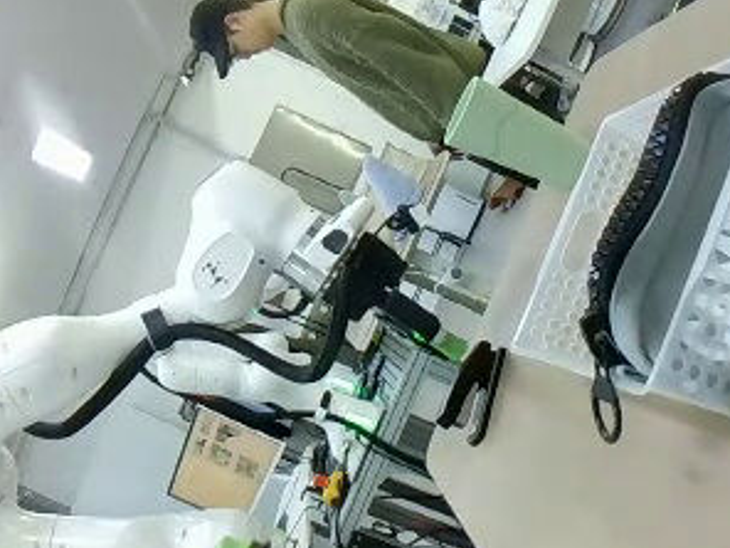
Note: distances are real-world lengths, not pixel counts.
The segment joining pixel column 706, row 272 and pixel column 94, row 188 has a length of 474 cm.
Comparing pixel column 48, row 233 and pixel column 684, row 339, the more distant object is pixel column 48, row 233.
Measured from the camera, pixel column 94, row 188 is 484 cm away.
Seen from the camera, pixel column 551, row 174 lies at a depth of 102 cm.
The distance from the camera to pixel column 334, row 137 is 515 cm.
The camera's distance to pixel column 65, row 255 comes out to 480 cm.
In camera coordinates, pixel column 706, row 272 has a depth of 44 cm.
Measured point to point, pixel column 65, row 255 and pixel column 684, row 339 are 473 cm apart.
